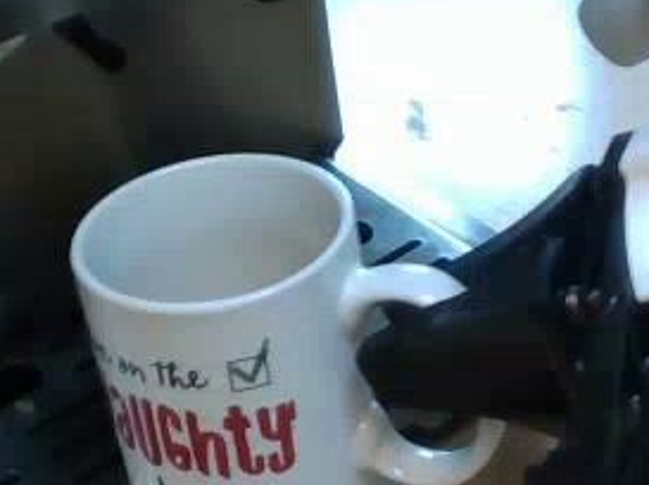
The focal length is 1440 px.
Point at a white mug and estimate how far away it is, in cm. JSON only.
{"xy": [255, 324], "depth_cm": 37.9}
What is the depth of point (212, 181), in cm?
43.9
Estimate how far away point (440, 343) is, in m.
0.373
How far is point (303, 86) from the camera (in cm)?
60.4
